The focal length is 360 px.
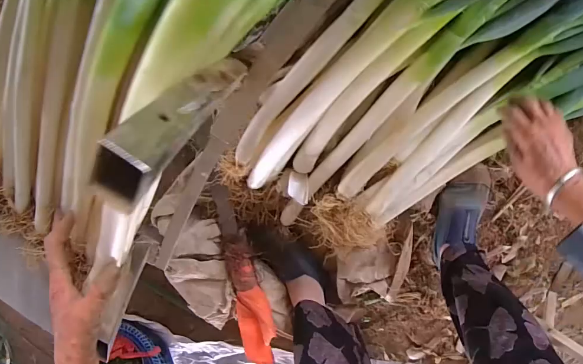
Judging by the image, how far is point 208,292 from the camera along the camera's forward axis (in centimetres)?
61.6

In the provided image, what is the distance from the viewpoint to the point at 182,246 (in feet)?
1.864

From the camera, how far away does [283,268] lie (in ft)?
2.096

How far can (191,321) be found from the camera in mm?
803

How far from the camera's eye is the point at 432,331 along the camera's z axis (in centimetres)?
81.9

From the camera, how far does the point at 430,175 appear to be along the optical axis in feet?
1.708

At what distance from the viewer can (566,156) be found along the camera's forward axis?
0.997 feet

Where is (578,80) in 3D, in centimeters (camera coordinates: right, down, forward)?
(43.5, -18.2, 42.8)

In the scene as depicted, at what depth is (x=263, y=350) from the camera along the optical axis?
0.616 m

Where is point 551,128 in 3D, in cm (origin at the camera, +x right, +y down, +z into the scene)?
(27.5, -6.7, 31.8)

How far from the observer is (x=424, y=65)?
39.7cm
